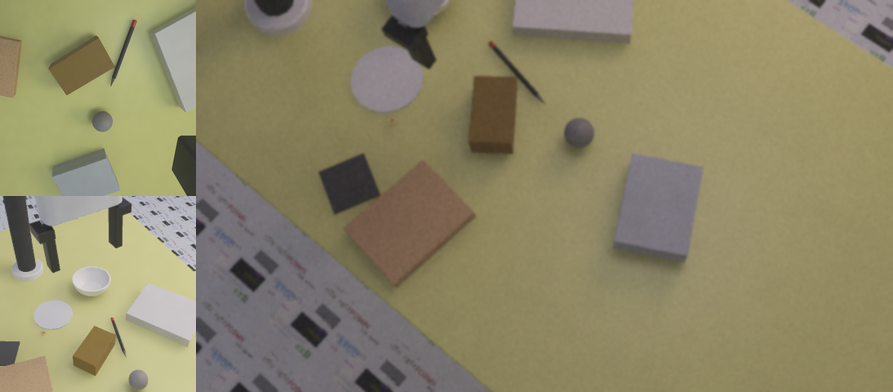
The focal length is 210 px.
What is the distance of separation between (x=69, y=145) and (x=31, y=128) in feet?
0.29

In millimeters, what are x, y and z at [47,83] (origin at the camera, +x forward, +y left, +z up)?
(379, 95, 26)

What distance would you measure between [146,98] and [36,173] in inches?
11.35

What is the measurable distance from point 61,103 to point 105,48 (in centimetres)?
13.2

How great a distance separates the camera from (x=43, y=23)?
34.1cm

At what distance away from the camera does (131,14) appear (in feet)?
1.16

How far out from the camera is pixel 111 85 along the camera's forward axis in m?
0.40

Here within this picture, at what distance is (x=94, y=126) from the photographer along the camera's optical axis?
389 millimetres

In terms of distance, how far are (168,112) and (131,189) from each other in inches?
8.22

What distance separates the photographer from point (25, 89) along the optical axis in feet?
1.24

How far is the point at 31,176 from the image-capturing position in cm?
45.3

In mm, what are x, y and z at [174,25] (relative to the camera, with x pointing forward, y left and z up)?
(344, -121, 115)

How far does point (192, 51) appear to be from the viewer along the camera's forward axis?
0.36 metres

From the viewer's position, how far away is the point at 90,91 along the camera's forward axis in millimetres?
395

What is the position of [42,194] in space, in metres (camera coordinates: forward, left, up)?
(0.475, 0.130, -0.226)

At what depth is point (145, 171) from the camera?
1.579ft
